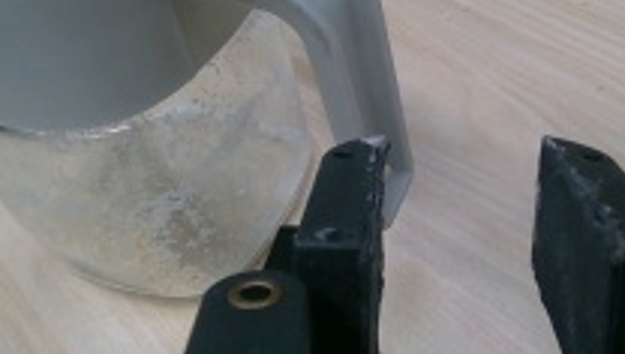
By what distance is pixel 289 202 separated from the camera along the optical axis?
0.195 meters

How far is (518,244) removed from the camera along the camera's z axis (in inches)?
6.98

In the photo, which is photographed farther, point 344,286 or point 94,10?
point 94,10

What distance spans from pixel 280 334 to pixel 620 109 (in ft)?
0.581

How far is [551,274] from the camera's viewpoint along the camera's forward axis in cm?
9.0

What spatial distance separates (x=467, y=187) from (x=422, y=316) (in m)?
0.045

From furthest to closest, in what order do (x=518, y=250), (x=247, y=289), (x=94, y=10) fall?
(x=518, y=250), (x=94, y=10), (x=247, y=289)

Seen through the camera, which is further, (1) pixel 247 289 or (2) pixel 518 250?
(2) pixel 518 250

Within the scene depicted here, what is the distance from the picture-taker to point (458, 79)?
0.225m

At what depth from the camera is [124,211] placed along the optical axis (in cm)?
16.0

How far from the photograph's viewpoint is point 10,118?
0.135 metres

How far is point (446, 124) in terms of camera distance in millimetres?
212

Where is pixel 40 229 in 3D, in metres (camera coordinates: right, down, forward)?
(-0.068, 0.013, 0.176)

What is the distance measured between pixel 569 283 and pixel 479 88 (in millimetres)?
147

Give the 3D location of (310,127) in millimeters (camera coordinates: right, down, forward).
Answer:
(0, -17, 221)

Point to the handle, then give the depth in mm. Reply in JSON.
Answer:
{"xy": [353, 37], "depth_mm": 130}

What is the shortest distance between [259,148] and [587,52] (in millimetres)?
129

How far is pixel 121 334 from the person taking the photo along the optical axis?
182mm
